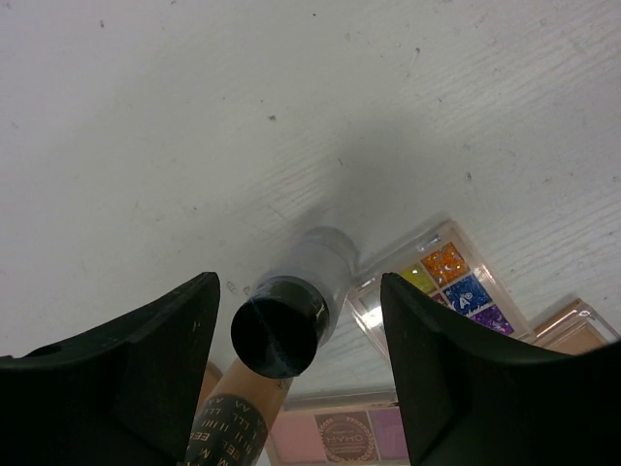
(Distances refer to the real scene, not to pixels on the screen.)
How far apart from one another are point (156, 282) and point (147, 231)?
1.27 inches

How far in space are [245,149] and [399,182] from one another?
0.269 feet

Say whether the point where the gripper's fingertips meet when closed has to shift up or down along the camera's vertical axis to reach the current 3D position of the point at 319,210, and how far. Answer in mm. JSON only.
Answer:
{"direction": "up", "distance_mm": 31}

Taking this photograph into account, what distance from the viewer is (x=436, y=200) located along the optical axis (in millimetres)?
186

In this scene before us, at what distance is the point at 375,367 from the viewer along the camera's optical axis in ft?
0.704

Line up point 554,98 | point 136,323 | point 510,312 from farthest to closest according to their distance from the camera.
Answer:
point 510,312
point 554,98
point 136,323

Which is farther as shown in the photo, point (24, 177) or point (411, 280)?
point (24, 177)

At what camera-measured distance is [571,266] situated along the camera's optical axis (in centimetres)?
17.9

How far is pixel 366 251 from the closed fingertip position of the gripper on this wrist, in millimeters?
61

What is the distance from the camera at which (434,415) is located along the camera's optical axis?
0.082 meters

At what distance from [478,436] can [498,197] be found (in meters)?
0.140

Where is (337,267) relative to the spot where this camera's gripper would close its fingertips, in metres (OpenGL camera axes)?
(0.017, 0.003, -0.022)

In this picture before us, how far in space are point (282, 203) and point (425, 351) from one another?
5.18 inches

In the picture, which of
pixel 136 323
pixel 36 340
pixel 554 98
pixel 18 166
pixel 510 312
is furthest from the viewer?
pixel 36 340

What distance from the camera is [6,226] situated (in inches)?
9.91

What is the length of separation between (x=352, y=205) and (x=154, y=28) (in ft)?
0.457

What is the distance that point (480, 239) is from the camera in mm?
185

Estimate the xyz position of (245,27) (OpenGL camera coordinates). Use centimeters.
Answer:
(-3.4, 10.4, -18.7)

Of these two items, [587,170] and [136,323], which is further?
[587,170]

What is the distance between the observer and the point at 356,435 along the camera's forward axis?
0.732 feet

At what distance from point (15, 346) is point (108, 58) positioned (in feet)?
0.724

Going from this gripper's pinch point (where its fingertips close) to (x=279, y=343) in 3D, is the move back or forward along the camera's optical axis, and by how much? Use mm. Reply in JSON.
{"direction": "back", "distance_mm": 28}

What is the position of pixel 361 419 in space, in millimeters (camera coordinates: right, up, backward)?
(28, -106, -220)

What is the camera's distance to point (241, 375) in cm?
16.8

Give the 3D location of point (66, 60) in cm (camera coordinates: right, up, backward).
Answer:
(-14.0, 10.1, -21.3)

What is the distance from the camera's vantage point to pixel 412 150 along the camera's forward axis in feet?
0.600

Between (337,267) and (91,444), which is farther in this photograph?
(337,267)
